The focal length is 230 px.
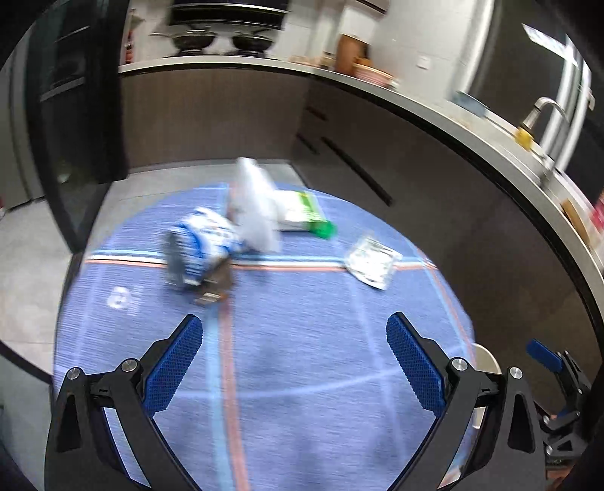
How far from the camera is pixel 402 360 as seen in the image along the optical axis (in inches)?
3.47

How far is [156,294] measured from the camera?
0.727ft

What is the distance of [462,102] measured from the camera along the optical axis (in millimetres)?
855

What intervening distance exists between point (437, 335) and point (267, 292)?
23.5 cm

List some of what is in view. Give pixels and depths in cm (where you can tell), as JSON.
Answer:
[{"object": "white bin", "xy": [485, 363]}, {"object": "white-and-green box", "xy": [302, 212], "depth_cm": 33.4}, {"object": "blue-and-white wrapper", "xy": [204, 242], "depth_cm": 20.6}, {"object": "small brown-orange pack", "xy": [215, 287], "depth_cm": 20.9}, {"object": "blue plaid cloth", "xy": [302, 359], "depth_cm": 21.3}, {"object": "dark glass door", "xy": [76, 125]}]

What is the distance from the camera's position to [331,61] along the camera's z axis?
1.33 metres

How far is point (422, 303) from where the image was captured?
0.966ft

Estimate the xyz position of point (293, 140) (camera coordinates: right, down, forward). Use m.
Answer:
(-0.028, -0.834, 1.578)

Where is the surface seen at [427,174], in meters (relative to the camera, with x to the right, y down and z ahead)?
(0.445, -0.269, 0.671)

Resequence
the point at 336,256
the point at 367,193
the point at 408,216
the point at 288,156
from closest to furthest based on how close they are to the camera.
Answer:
the point at 336,256 → the point at 408,216 → the point at 367,193 → the point at 288,156

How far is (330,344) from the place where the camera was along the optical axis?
230 millimetres

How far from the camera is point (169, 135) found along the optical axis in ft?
3.98

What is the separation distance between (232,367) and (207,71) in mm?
1516

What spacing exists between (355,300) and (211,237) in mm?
184

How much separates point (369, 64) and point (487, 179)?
1476mm

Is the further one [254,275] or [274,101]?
[274,101]

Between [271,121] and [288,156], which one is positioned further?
[288,156]

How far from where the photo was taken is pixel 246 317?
23.3cm
